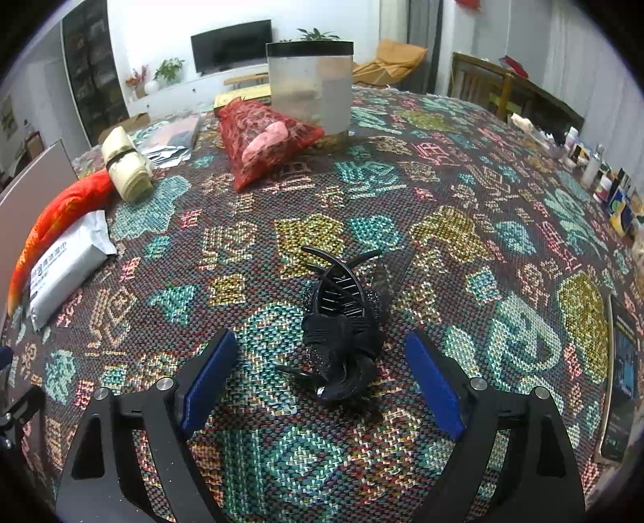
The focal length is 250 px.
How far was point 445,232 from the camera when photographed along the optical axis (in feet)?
0.491

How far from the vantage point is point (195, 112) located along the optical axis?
385mm

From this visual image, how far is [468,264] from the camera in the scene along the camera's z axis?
13.5cm

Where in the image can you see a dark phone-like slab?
[622, 386]

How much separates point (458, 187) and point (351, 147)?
4.54 inches

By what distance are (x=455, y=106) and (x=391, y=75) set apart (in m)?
1.452

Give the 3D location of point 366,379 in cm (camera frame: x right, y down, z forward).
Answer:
(1.7, 4.2, 8.4)

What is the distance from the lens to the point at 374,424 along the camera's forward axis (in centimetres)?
8.9

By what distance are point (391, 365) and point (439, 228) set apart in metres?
0.098

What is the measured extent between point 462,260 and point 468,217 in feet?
0.175

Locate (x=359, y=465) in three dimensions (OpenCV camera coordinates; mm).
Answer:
(16, 81, 76)

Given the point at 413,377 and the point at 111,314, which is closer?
the point at 413,377

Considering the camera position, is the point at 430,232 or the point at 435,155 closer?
the point at 430,232

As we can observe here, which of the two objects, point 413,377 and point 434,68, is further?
point 434,68

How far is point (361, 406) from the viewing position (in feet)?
0.310

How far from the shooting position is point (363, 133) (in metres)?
0.261

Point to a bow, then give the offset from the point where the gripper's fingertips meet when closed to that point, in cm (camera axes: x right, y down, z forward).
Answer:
[342,330], offset (0.8, -1.2, -3.8)

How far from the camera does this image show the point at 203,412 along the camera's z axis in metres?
0.066

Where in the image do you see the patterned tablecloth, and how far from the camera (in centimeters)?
(443, 193), 18.8 centimeters

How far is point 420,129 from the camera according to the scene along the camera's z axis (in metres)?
0.284

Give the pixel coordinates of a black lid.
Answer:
(310,49)
